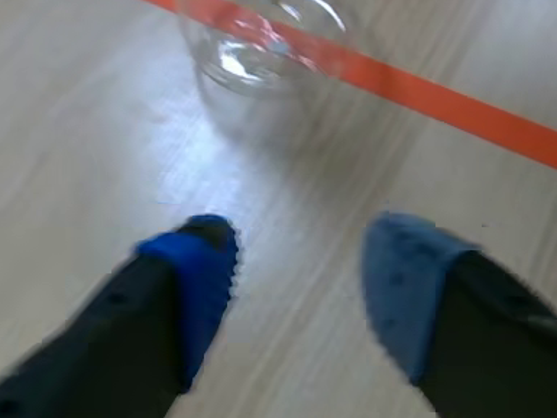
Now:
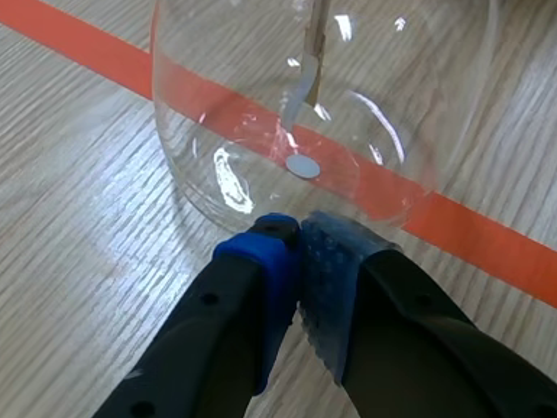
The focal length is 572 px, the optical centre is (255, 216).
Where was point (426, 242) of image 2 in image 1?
[359, 88]
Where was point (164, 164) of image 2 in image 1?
[188, 53]
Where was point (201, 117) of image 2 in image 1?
[211, 22]
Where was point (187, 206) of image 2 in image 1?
[205, 78]
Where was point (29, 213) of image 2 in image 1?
[106, 91]
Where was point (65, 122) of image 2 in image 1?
[121, 32]
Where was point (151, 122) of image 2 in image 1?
[177, 27]
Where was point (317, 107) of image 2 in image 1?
[288, 7]
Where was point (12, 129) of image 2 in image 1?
[88, 40]
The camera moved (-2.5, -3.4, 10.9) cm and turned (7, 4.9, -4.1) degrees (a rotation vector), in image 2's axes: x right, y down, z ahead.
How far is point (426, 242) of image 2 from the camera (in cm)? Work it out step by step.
Match in image 1: (359, 88)
Lens distortion: small
With the camera's turn undone = (359, 88) rotated by (-7, -4.9, 4.1) degrees = (314, 167)
Parallax in x = 314 - 426 = -112 px
Pixels from centre = 314 - 255 = 59 px
Depth = (focal length * move right - pixels from centre * move ahead) / parallax = (572 * (-2.5) - 59 * 10.9) / (-112) = (-1430 - 643.1) / (-112) = -2073.1 / (-112) = 18.5 cm
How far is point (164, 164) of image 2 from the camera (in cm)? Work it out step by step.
Match in image 1: (188, 53)
Lens distortion: small
With the camera's turn undone = (188, 53) rotated by (-7, -4.9, 4.1) degrees = (150, 119)
Parallax in y = 119 - 164 = -45 px
Pixels from centre = 119 - 216 = -97 px
Depth = (focal length * move down - pixels from centre * move ahead) / parallax = (572 * (-3.4) - (-97) * 10.9) / (-45) = (-1944.8 - (-1057.3)) / (-45) = -887.5 / (-45) = 19.7 cm
